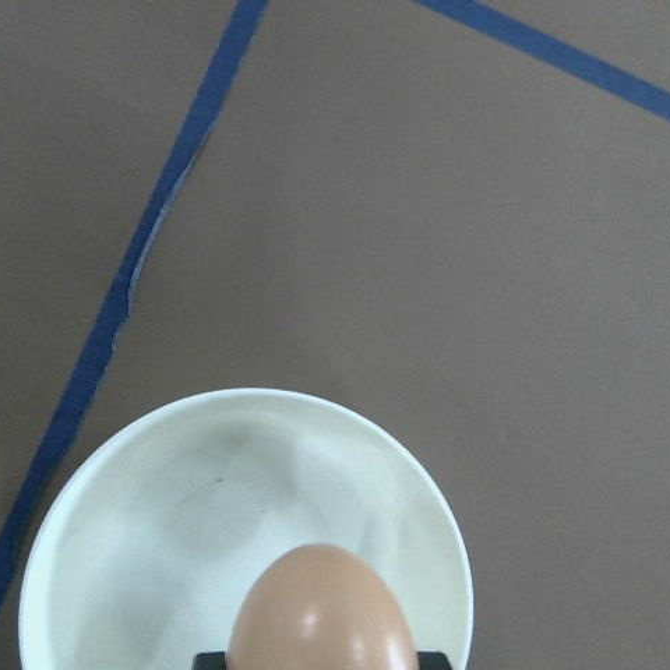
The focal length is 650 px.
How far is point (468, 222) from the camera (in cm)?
23.5
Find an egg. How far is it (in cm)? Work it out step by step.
Location: (320, 610)
Opposite edges: (242, 607), (399, 607)
Size in the image = 399 - 242 = 157 px
True size: about 3.9 cm
Depth = focal length * true size / size in the image = 650 * 3.9 / 157 = 16.1 cm
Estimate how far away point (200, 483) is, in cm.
21.4
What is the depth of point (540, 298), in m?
0.236
